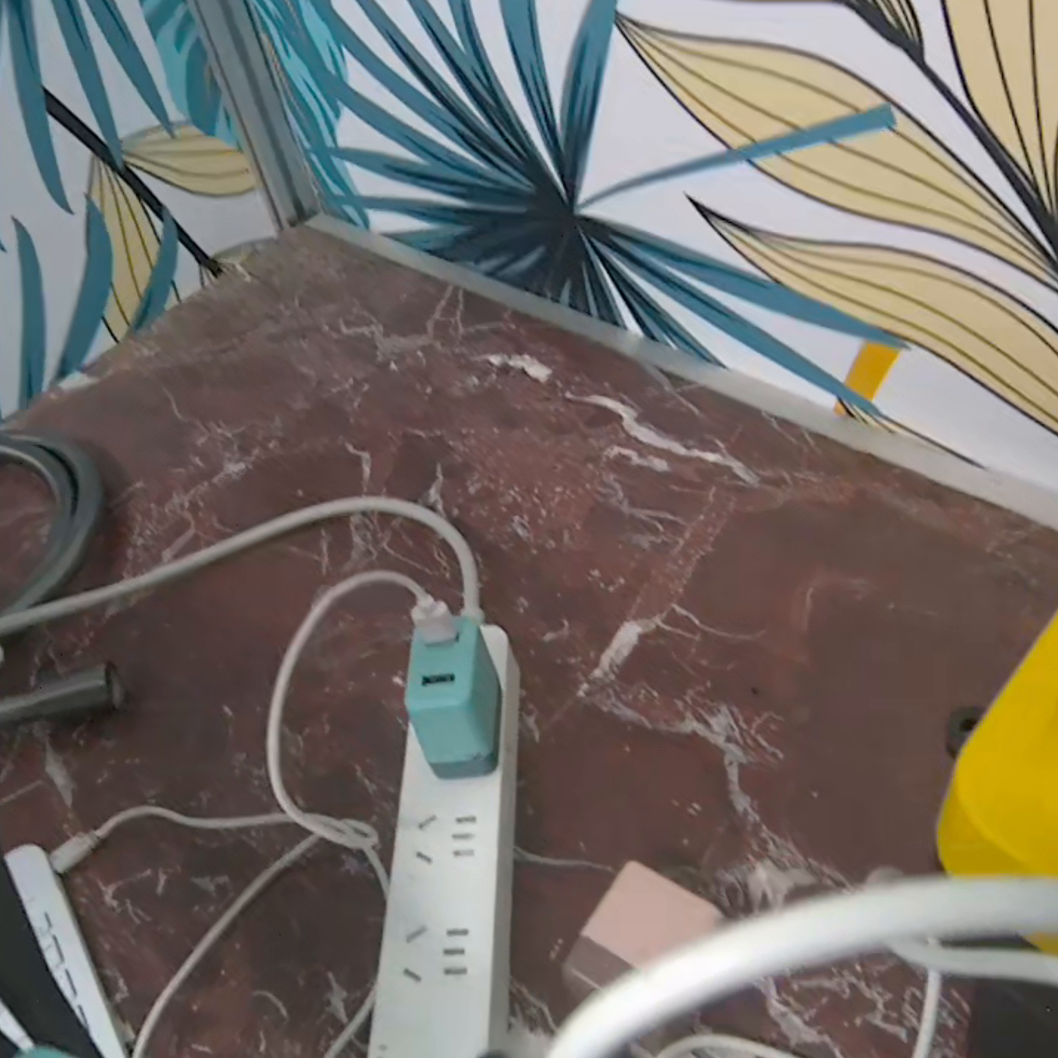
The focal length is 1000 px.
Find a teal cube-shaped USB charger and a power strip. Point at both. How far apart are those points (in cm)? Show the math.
Teal cube-shaped USB charger: pixel (448, 671), depth ≈ 36.6 cm
Power strip: pixel (448, 910), depth ≈ 35.4 cm
Gap in the image plane ≈ 7.8 cm
Depth gap = 36.6 - 35.4 = 1.2 cm
Total distance = √(gap in the image plane² + depth gap²) = √(7.8² + 1.2²) = 7.9 cm
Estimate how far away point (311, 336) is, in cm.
67.4
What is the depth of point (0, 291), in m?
0.71
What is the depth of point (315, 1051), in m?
0.36
